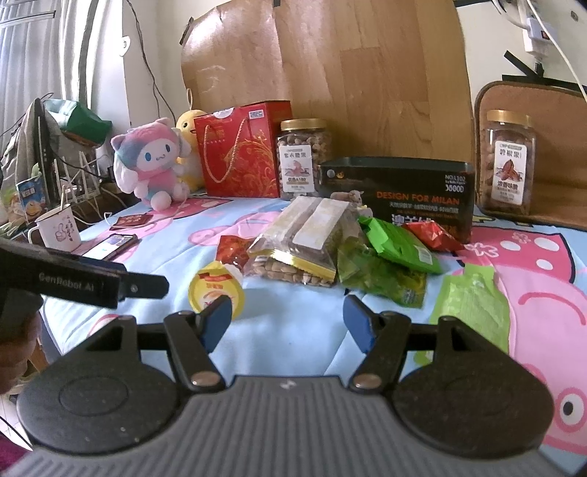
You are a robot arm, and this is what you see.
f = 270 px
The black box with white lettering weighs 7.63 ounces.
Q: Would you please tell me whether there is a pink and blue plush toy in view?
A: Yes, there is.
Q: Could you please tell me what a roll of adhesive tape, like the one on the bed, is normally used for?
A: It is normally used for sticking things together or sealing packages.
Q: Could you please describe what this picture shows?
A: Food packets, jars, a roll of tape, boxes and plush toys sit on a colourful patterned sheet in front of a brown headboard, with dark gripper parts in the foreground.
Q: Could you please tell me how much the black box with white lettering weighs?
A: 7.63 ounces
Q: Measure the black box at pixel (396, 190) to the nut bag at pixel (297, 246), straight line. Measure in mm. Leave out the unit.
A: 148
Q: Estimate, in the real 3D scene, the distance from the point at (398, 303) to the mug at pixel (58, 227). Measure in mm. Leave out the unit.
A: 564
